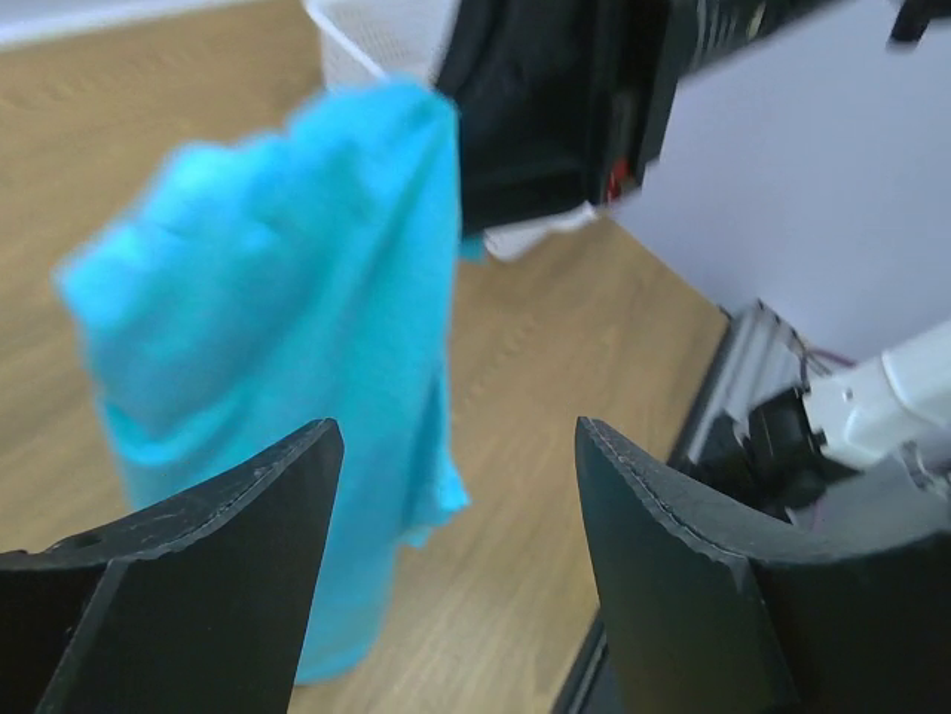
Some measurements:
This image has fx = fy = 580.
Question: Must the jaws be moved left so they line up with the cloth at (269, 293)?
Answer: Yes

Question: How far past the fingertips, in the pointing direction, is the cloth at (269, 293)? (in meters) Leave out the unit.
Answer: 0.056

